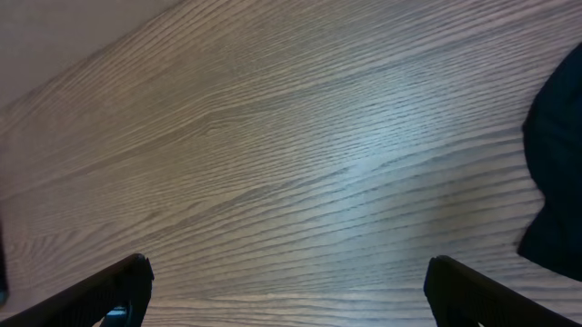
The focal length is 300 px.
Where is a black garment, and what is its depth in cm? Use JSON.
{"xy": [550, 245], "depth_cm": 23.0}
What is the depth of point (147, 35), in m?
0.402
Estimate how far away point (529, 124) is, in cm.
23.5
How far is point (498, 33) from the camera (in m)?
0.245
